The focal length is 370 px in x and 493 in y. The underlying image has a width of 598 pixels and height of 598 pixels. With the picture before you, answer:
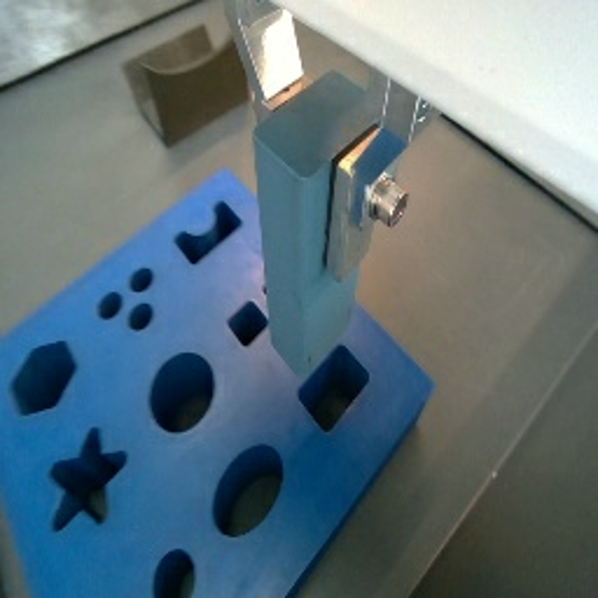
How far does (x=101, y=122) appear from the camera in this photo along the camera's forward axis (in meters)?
0.459

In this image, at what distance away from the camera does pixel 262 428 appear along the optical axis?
8.87 inches

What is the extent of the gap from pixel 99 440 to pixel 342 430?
0.511 feet

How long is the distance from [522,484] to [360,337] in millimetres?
120

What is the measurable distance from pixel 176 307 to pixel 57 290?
15.5 cm

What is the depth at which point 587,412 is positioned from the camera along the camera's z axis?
226 mm

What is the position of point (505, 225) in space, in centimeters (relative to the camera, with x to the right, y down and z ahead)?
(21.2, -5.7, 36.1)

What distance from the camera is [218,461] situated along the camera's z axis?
0.217m

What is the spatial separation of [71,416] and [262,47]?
0.207m

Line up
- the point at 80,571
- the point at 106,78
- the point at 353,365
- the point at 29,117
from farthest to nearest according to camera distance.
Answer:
the point at 106,78 > the point at 29,117 > the point at 353,365 > the point at 80,571

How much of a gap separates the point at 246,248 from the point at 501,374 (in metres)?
0.217

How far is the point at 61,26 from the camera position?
51.5 cm

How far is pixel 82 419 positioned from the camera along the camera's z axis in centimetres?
23.1

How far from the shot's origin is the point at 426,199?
379 millimetres

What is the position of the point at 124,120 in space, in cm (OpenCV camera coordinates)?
(-21.1, -17.2, 45.8)

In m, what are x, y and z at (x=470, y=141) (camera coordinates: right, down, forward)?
(0.207, -0.139, 0.420)

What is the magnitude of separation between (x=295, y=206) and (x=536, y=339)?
273mm

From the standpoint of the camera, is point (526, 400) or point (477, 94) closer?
point (477, 94)

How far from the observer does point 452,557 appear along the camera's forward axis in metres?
0.226

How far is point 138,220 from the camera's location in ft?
1.243

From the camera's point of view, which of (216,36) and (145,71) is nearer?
(145,71)

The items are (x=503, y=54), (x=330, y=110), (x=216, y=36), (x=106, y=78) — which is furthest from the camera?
(x=216, y=36)

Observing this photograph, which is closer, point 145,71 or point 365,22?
point 365,22
